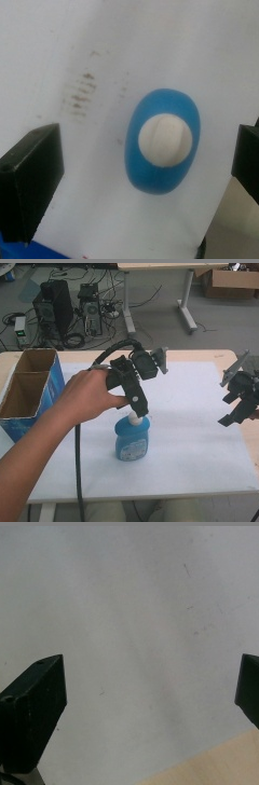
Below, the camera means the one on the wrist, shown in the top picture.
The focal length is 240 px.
Operator: Checking: how far is the white cap at pixel (164, 140) from my camera right now? Tell me briefly.
Robot: Depth: 13.6 cm.
Operator: Estimate depth: the point at (120, 242). Tell me briefly.
Robot: Roughly 34.6 cm.
Operator: How far away does the point at (144, 223) sit from the point where this was shot? Tell me briefly.
Robot: About 34.1 cm.
Operator: Check the photo: how much farther is the point at (238, 13) than the point at (169, 141)? Answer in a sentence.
Robot: The point at (238, 13) is 17.4 cm farther back.
Operator: Guess how far the point at (229, 174) is from the lens. Tell me briefly.
Robot: 32.6 cm, roughly.
Operator: Which is further off, the point at (111, 139) or the point at (179, 125)? Answer in a sentence.
Robot: The point at (111, 139) sits farther back.
Operator: The white cap at pixel (164, 140) to the point at (229, 174), how far? Tell me briefly.
Robot: ~23.0 cm
Operator: If you stretched a string from the point at (238, 13) straight to the point at (120, 242), how long would it be? Tell me briefly.
Robot: Roughly 35.9 cm in a straight line.
